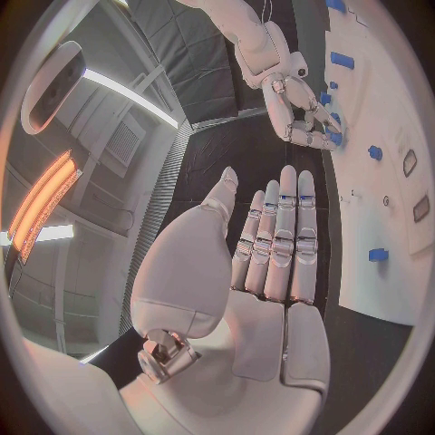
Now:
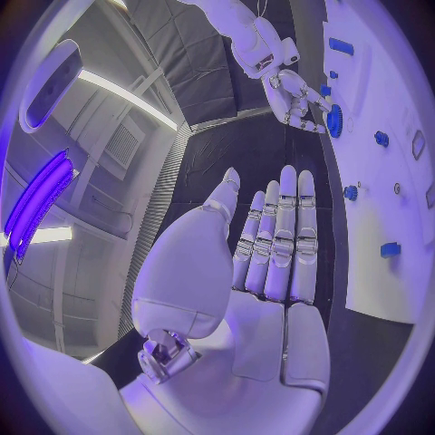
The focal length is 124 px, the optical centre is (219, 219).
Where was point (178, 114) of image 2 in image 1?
[179, 112]
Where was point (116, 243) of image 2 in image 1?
[117, 240]
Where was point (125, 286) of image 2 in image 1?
[126, 283]
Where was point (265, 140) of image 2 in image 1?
[266, 141]
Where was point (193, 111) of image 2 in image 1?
[194, 110]
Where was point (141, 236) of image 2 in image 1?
[142, 234]
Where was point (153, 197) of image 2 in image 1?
[154, 194]
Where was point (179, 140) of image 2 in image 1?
[180, 139]
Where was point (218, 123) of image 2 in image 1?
[219, 122]
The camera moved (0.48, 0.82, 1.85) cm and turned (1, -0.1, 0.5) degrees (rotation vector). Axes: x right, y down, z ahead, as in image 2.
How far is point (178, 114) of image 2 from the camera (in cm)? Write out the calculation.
Match in image 1: (179, 112)
Lens distortion: too large to triangulate
Depth by eye ≈ 194.8 cm
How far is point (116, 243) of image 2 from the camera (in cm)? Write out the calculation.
Match in image 1: (117, 240)
Lens distortion: too large to triangulate
Depth by eye ≈ 143.6 cm
